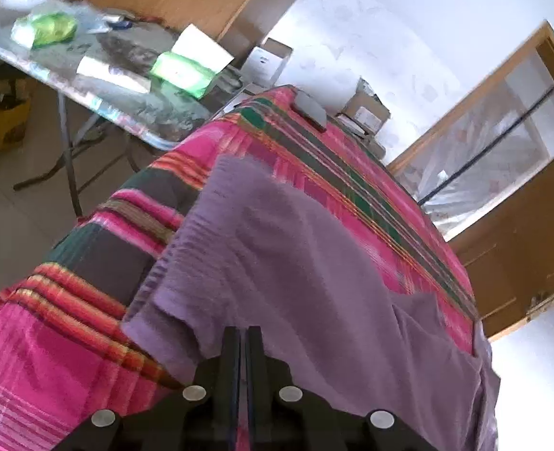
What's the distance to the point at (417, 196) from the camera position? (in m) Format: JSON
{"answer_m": 1.907}

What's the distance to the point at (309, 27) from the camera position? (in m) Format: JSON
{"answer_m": 1.255}

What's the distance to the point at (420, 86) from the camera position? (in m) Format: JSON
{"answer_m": 1.277}

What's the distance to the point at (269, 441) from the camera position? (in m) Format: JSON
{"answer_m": 0.058}

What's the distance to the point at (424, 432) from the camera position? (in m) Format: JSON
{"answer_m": 0.206}

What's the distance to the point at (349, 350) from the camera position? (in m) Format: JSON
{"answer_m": 0.179}

